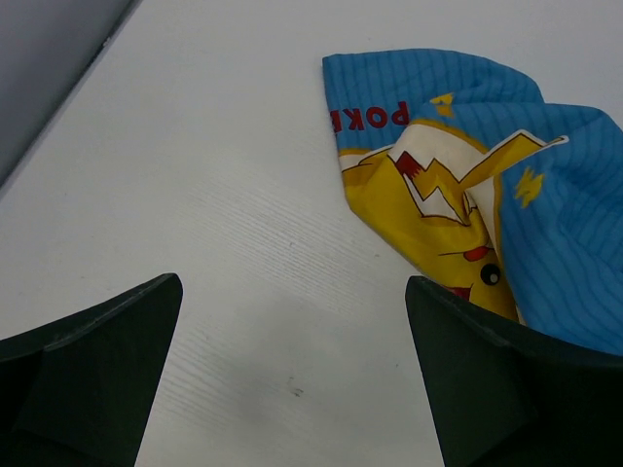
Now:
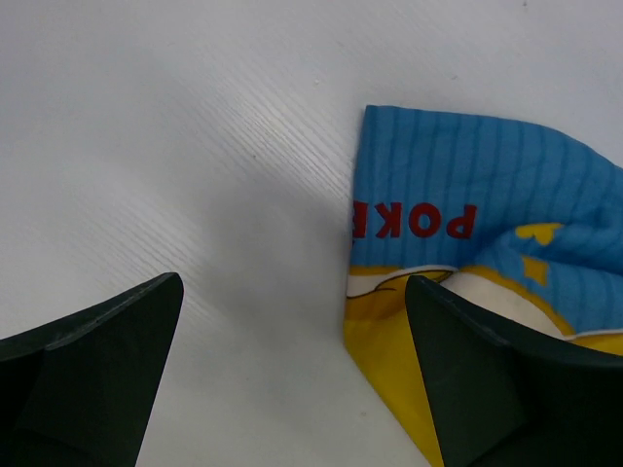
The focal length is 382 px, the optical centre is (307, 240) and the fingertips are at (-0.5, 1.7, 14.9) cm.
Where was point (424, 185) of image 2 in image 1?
[369, 95]
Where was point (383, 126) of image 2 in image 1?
[334, 66]
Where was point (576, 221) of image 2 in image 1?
[463, 88]
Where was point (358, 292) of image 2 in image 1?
[347, 166]
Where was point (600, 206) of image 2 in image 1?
[475, 79]
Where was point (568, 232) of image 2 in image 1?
[458, 94]
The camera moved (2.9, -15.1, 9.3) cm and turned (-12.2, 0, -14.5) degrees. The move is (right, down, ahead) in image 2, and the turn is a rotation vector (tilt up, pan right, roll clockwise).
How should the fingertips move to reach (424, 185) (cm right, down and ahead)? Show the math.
Same point in image 1: (369, 95)
Lens distortion: small
Without the rotation = (369, 95) rotated by (12.2, 0, 14.5) degrees = (425, 17)
Shift in y = 17 - 185 = -168 px
Pixels from centre = 17 - 240 = -223 px
Depth = (focal length * move down - pixels from centre * move ahead) / shift = (382 * (-15.1) - (-223) * 9.3) / (-168) = (-5768.2 - (-2073.9)) / (-168) = -3694.3 / (-168) = 22.0 cm
Right of the camera = (x - centre x) * depth / focal length = (424 - 307) * 22.0 / 382 = 6.7 cm
Down from the camera = (y - centre y) * depth / focal length = (185 - 240) * 22.0 / 382 = -3.2 cm
Offset = (right, down, depth) - fingertips = (6.7, -3.2, 22.0) - (-0.5, 1.7, 14.9) = (7.2, -4.9, 7.1) cm
Between the fingers? no
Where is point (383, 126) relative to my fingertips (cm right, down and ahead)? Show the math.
Same point in image 1: (334, 66)
Lens distortion: small
Without the rotation = (334, 66) rotated by (12.2, 0, 14.5) degrees = (397, -29)
Shift in y = -29 - 126 = -155 px
Pixels from centre = -29 - 240 = -269 px
Depth = (focal length * move down - pixels from centre * move ahead) / shift = (382 * (-15.1) - (-269) * 9.3) / (-155) = (-5768.2 - (-2501.7)) / (-155) = -3266.5 / (-155) = 21.1 cm
Right of the camera = (x - centre x) * depth / focal length = (383 - 307) * 21.1 / 382 = 4.2 cm
Down from the camera = (y - centre y) * depth / focal length = (126 - 240) * 21.1 / 382 = -6.3 cm
Offset = (right, down, depth) - fingertips = (4.2, -6.3, 21.1) - (-0.5, 1.7, 14.9) = (4.7, -8.0, 6.2) cm
Between the fingers? no
